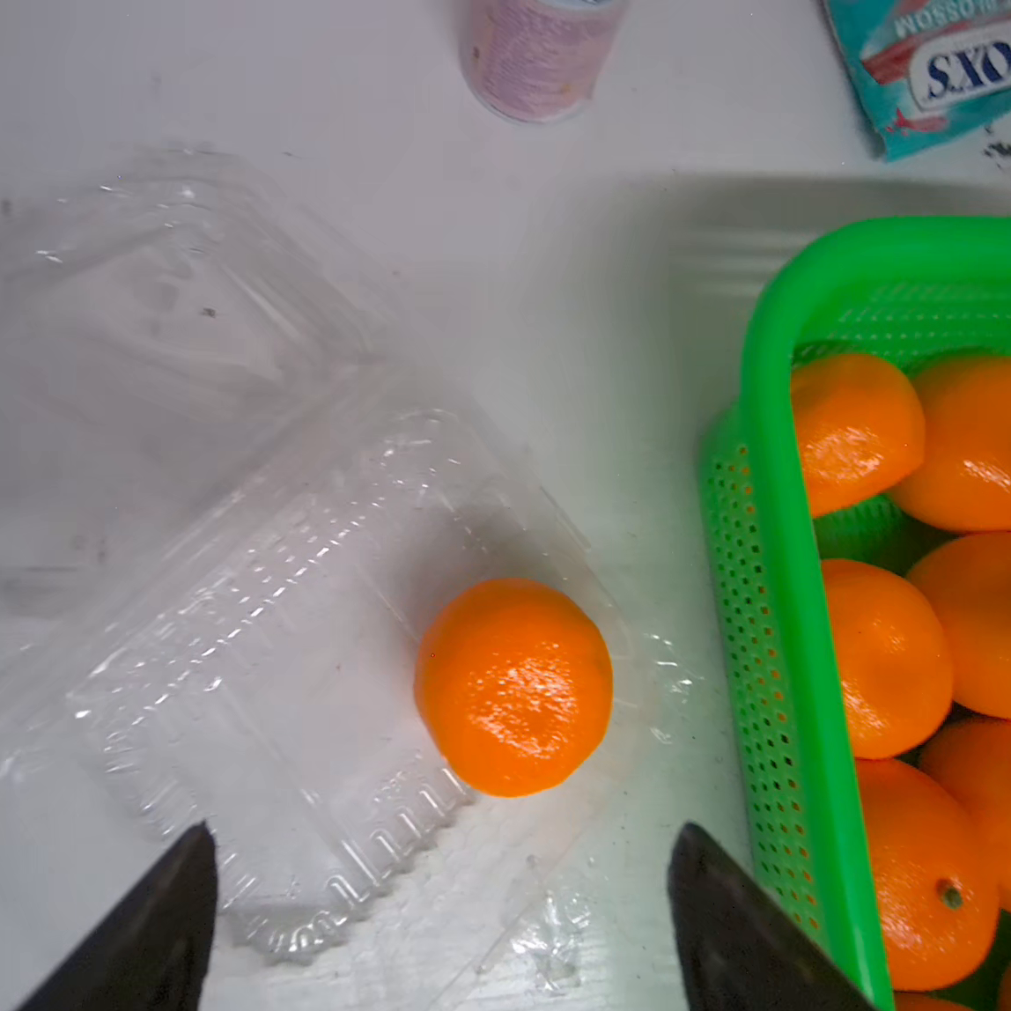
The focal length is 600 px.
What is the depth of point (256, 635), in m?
0.25
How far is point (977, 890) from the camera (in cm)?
21.2
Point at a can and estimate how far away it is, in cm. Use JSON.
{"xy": [540, 46], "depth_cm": 27.0}
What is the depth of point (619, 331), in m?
0.30
